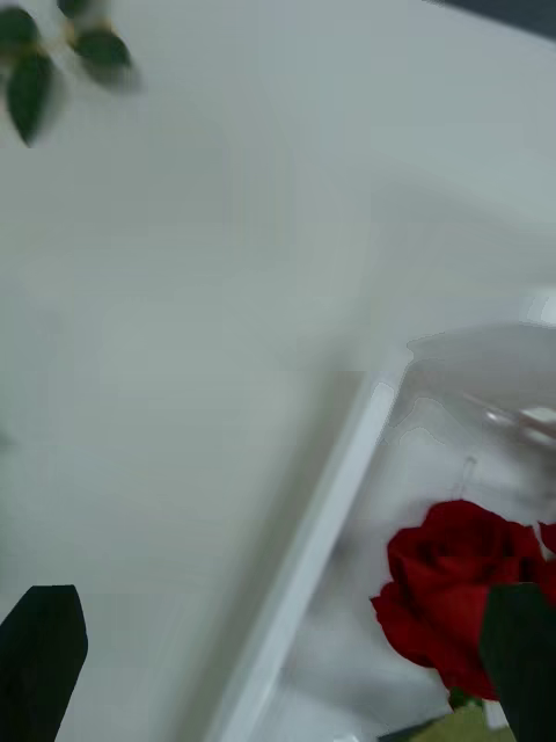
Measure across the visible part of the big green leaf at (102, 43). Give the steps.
Real span ≈ 2.3 cm
Opposite edges: (102, 29), (102, 67)
Span in the image = 67 − 29 = 38 px
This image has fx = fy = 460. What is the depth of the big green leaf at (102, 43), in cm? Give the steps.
Distance from the camera = focal length × real span / span in the image = 460 × 2.3 / 38 = 27.8 cm
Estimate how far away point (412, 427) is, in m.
0.260
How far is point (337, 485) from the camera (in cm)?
22.2
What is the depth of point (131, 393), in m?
0.272
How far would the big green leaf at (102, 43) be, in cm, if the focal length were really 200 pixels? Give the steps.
Distance from the camera = focal length × real span / span in the image = 200 × 2.3 / 38 = 12.1 cm
